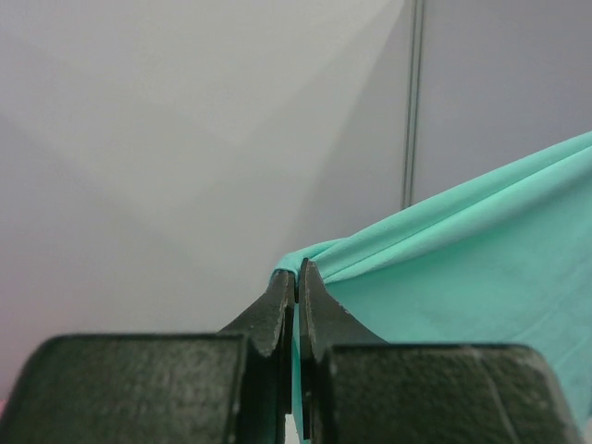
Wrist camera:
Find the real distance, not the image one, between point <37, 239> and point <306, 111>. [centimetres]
65.7 cm.
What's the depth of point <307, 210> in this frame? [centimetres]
101.6 cm.
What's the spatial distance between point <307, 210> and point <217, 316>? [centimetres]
37.5 cm.
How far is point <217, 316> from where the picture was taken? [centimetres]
95.6 cm.
